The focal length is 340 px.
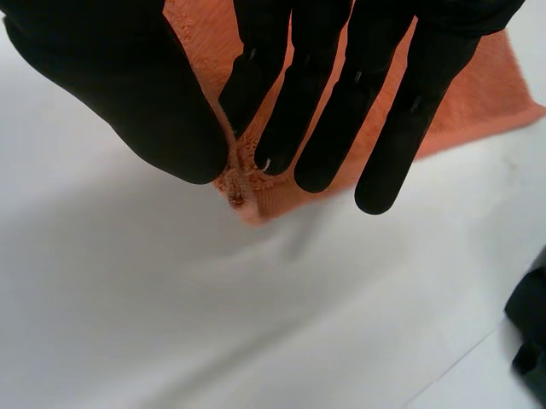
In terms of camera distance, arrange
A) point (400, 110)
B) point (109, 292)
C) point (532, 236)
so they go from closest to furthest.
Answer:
point (400, 110), point (109, 292), point (532, 236)

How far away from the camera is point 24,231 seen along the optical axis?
6.70 inches

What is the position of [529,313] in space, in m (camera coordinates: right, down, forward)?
(0.192, 0.083, 0.246)

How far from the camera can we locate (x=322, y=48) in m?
0.123

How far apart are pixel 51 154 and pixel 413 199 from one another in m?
0.233

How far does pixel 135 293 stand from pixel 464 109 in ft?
0.978

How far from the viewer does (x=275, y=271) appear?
20.0 cm

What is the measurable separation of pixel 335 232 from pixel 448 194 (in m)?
0.109

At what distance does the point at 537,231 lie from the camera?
296 millimetres

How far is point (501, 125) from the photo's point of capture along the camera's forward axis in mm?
307

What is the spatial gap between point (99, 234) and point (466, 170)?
27.3 centimetres

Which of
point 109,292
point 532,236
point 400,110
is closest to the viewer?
point 400,110

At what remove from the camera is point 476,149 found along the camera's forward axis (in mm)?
285

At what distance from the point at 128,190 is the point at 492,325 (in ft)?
0.895

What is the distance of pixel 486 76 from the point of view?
31.5cm

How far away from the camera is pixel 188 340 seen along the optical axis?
18.1 centimetres

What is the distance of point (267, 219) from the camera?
8.10 inches

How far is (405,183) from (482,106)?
5.23 inches

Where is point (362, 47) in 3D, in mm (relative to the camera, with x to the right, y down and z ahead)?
(32, -54, 116)

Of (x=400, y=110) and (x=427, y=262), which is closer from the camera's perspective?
(x=400, y=110)

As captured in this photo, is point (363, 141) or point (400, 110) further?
point (363, 141)

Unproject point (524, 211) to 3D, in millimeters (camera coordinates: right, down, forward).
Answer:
(225, 9, 294)
